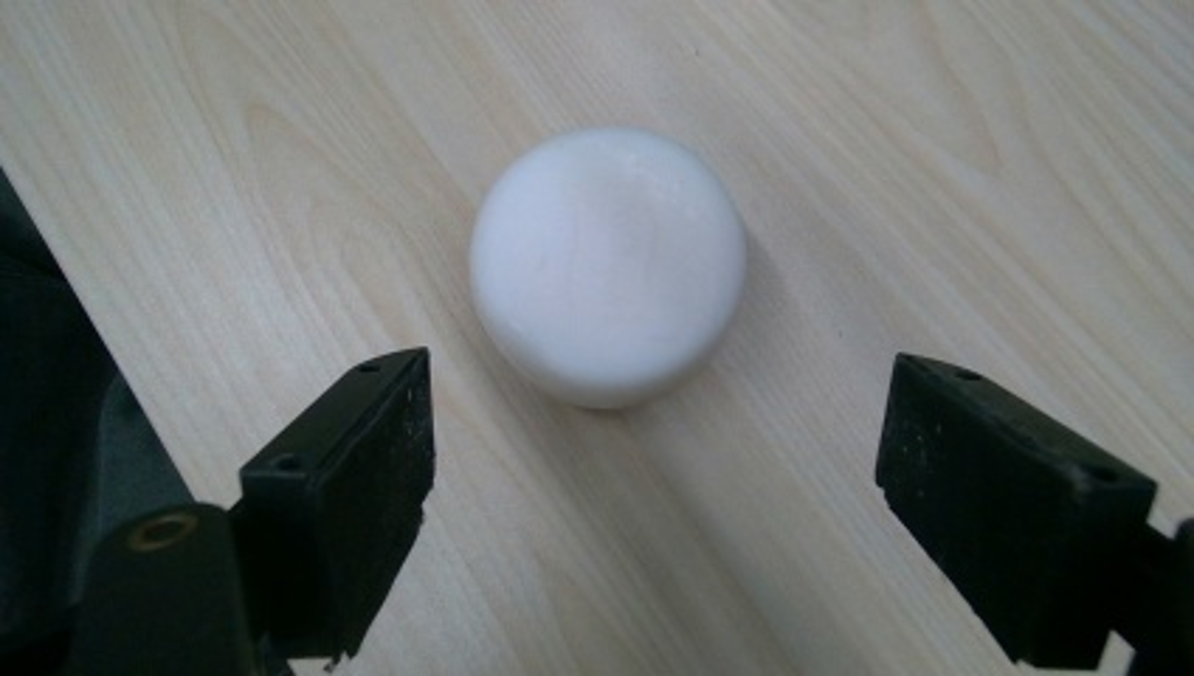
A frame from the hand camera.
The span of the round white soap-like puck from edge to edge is 63 mm.
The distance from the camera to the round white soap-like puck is 137 mm.
